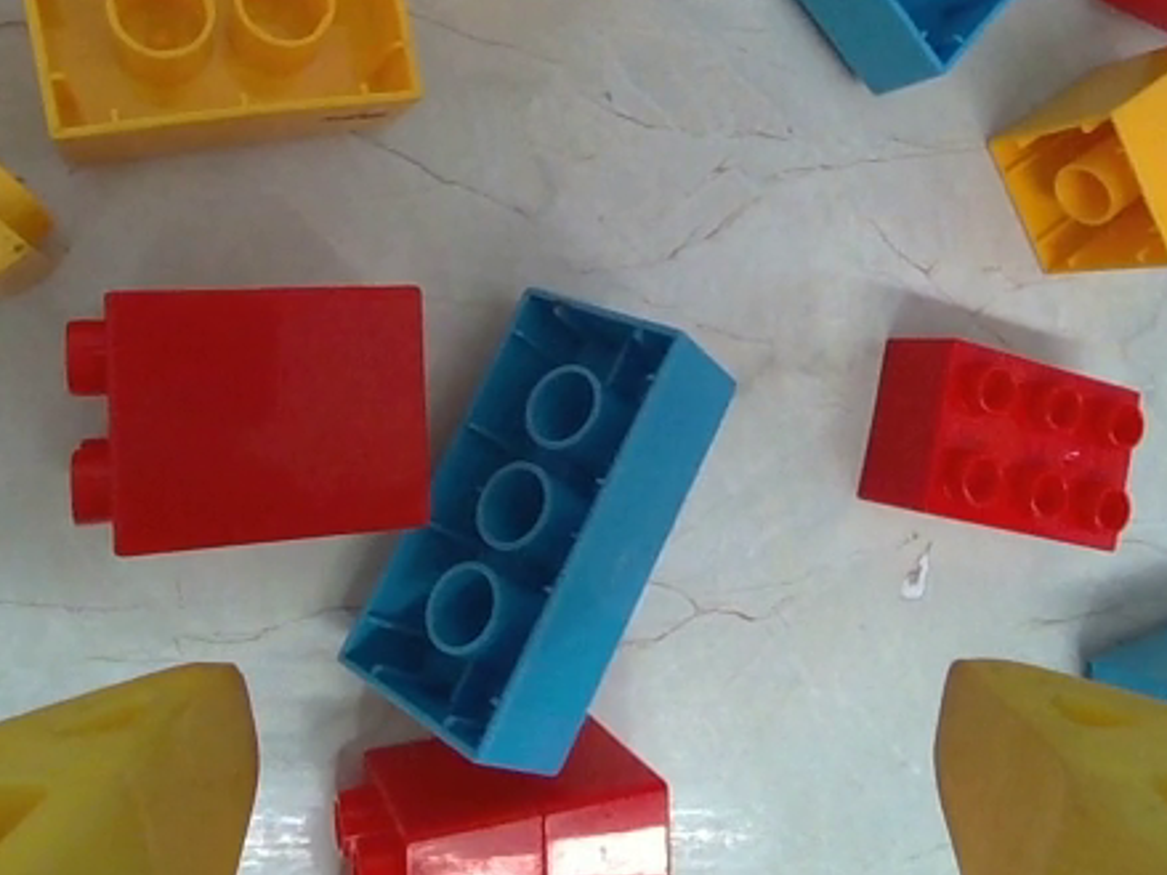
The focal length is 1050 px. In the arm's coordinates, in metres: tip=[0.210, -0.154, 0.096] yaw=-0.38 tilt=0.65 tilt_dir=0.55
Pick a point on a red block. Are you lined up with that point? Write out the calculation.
Red block: at (267, 408)
Spot straight below the gripper: (396, 583)
Offset right in the picture ≈ -0.022 m
Offset up in the picture ≈ 0.027 m
Picture right, in the arm's axes = (cos(yaw), sin(yaw)) = (cos(-0.38), sin(-0.38)) = (0.929, -0.371)
Picture up, in the arm's axes = (-sin(yaw), cos(yaw)) = (0.371, 0.929)
Move = offset right × picture right + offset up × picture up = -0.022 × (0.929, -0.371) + 0.027 × (0.371, 0.929) = (-0.010, 0.033) m
New position = tip + move = (0.210, -0.154) + (-0.010, 0.033) = (0.200, -0.121) m
Length of the move = √((-0.010)² + 0.033²) = 0.034 m
Lined up (within 0.02 m)? 0.034 ≥ 0.02, so no
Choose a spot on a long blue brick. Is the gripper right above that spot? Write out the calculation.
Long blue brick: at (490, 626)
Spot straight below the gripper: (396, 583)
Offset right in the picture ≈ 0.008 m
Offset up in the picture ≈ -0.004 m
Picture right, in the arm's axes = (cos(yaw), sin(yaw)) = (cos(-0.38), sin(-0.38)) = (0.929, -0.371)
Picture up, in the arm's axes = (-sin(yaw), cos(yaw)) = (0.371, 0.929)
Move = offset right × picture right + offset up × picture up = 0.008 × (0.929, -0.371) + (-0.004) × (0.371, 0.929) = (0.006, -0.007) m
New position = tip + move = (0.210, -0.154) + (0.006, -0.007) = (0.216, -0.161) m
Length of the move = √(0.006² + (-0.007)²) = 0.009 m
Lined up (within 0.02 m)? 0.009 < 0.02, so yes
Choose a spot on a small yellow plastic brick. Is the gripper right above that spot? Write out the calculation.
Small yellow plastic brick: at (1160, 147)
Spot straight below the gripper: (396, 583)
Offset right in the picture ≈ 0.132 m
Offset up in the picture ≈ 0.070 m
Picture right, in the arm's axes = (cos(yaw), sin(yaw)) = (cos(-0.38), sin(-0.38)) = (0.929, -0.371)
Picture up, in the arm's axes = (-sin(yaw), cos(yaw)) = (0.371, 0.929)
Move = offset right × picture right + offset up × picture up = 0.132 × (0.929, -0.371) + 0.070 × (0.371, 0.929) = (0.149, 0.016) m
New position = tip + move = (0.210, -0.154) + (0.149, 0.016) = (0.359, -0.138) m
Length of the move = √(0.149² + 0.016²) = 0.150 m
Lined up (within 0.02 m)? 0.150 ≥ 0.02, so no
